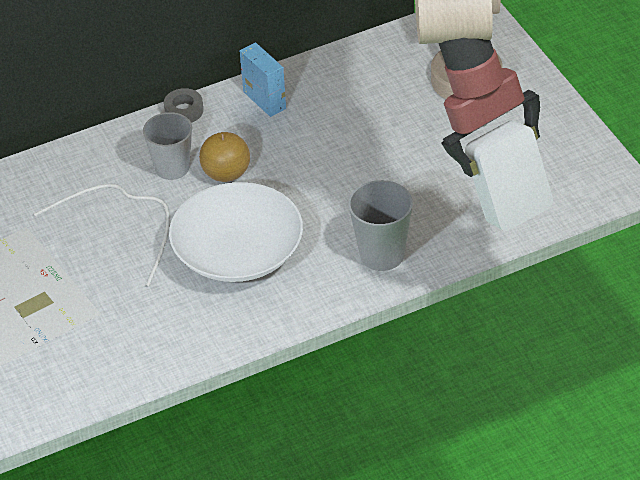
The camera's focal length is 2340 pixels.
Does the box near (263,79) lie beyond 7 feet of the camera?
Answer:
Yes.
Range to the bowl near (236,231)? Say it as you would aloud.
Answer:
Eleven feet.
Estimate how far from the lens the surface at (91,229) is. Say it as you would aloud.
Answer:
Eleven feet.
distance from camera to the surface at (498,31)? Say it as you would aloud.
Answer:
Twelve feet.
